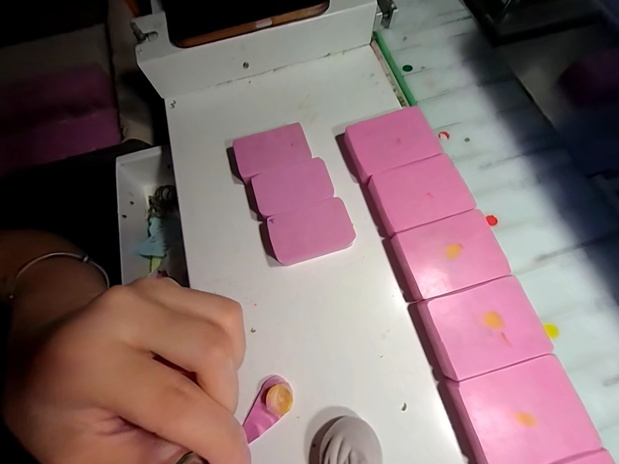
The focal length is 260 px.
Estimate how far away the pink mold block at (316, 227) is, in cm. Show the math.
Endpoints: (270, 244), (350, 219)
True size ≈ 7.5 cm
Size in pixels = √((350 − 270)² + (244 − 219)²) = 84 px
Distance from the camera = focal length × true size ÷ size in pixels = 260 × 7.5 ÷ 84 = 23.2 cm
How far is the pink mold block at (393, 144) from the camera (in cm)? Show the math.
Endpoints: (351, 157), (429, 126)
True size ≈ 8.2 cm
Size in pixels = √((429 − 351)² + (157 − 126)²) = 84 px
Distance from the camera = focal length × true size ÷ size in pixels = 260 × 8.2 ÷ 84 = 25.4 cm
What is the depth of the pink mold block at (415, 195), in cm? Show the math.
Endpoints: (376, 207), (462, 179)
True size ≈ 8.2 cm
Size in pixels = √((462 − 376)² + (207 − 179)²) = 90 px
Distance from the camera = focal length × true size ÷ size in pixels = 260 × 8.2 ÷ 90 = 23.7 cm
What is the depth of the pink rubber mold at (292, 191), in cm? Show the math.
Endpoints: (254, 198), (329, 175)
True size ≈ 7.4 cm
Size in pixels = √((329 − 254)² + (198 − 175)²) = 78 px
Distance from the camera = focal length × true size ÷ size in pixels = 260 × 7.4 ÷ 78 = 24.7 cm
